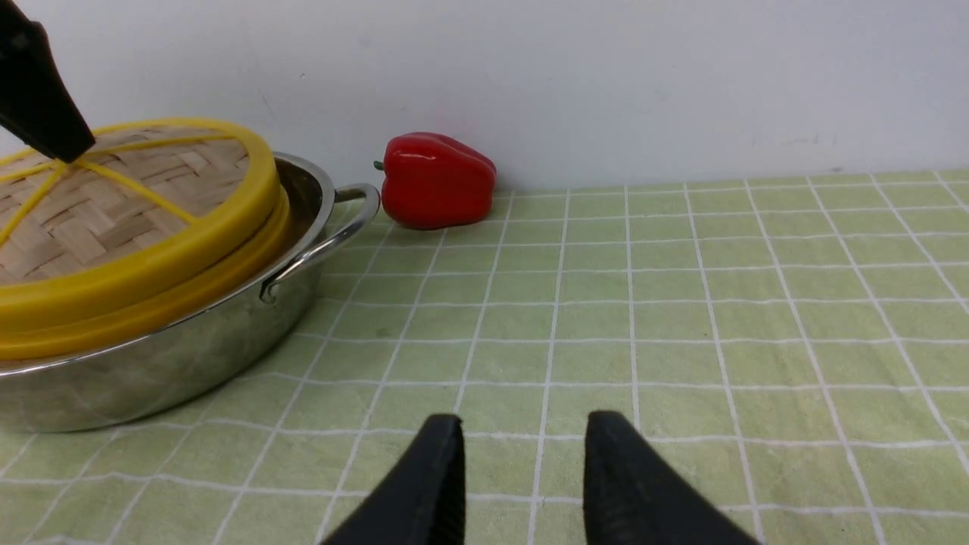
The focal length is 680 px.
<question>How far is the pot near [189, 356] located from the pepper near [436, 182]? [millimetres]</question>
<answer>I get 201 millimetres.</answer>
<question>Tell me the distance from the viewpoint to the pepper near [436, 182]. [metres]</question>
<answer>That's 0.456 metres.</answer>
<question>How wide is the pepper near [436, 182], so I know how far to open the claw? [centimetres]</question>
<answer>7.9 centimetres wide.</answer>
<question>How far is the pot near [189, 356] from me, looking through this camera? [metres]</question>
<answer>Somewhere near 0.315 metres.</answer>
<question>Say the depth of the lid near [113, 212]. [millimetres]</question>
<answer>Depth: 337 millimetres.</answer>
